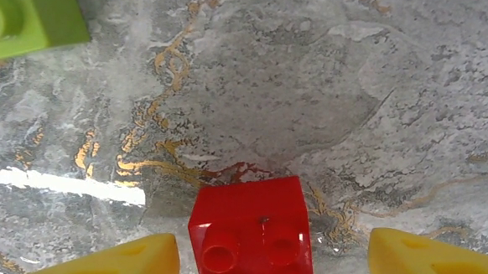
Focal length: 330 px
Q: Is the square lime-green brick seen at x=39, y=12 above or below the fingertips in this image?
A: Above.
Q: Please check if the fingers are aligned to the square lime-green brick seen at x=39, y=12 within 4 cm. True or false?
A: False.
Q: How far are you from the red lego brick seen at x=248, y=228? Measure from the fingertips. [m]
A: 0.013
